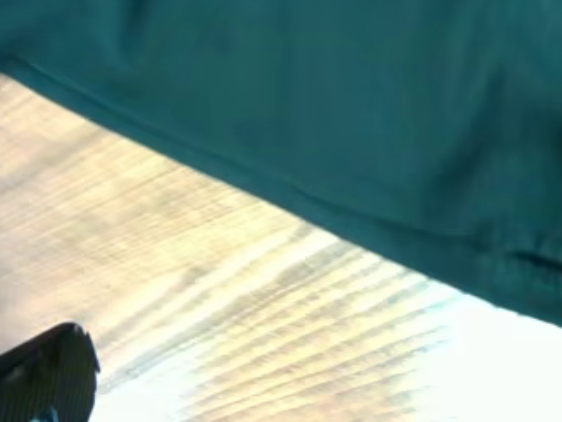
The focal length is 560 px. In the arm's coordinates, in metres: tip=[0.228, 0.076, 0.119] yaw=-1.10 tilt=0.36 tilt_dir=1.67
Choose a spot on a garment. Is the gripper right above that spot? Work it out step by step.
Garment: pixel (435, 33)
Spot straight below the gripper: (474, 142)
Error right in the image ≈ -0.017 m
Error up in the image ≈ 0.041 m
Image right, in the arm's axes = (cos(yaw), sin(yaw)) = (cos(-1.10), sin(-1.10)) = (0.454, -0.891)
Image up, in the arm's axes = (-sin(yaw), cos(yaw)) = (0.891, 0.454)
Move = error right * image right + error up * image up = -0.017 * (0.454, -0.891) + 0.041 * (0.891, 0.454) = (0.029, 0.034) m
New position = tip + move = (0.228, 0.076) + (0.029, 0.034) = (0.257, 0.110) m
Length of the move = sqrt(0.029^2 + 0.034^2) = 0.045 m
Lined up (within 0.02 m)? 0.045 >= 0.02, so no
